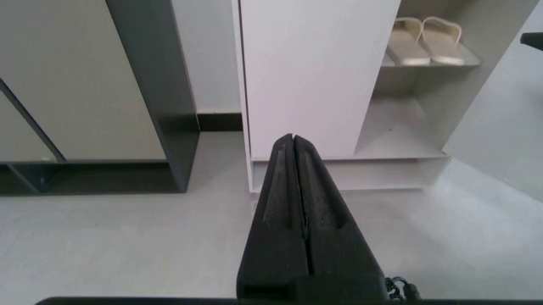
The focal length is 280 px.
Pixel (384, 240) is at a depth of 60 cm.
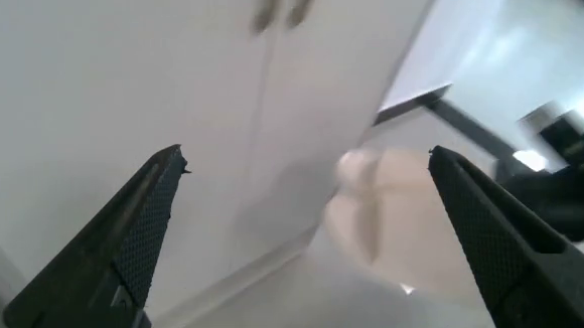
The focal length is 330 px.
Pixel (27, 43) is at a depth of 13 cm.
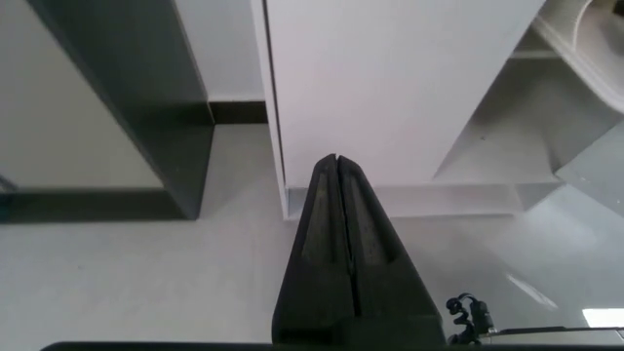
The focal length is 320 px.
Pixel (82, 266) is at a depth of 53 cm.
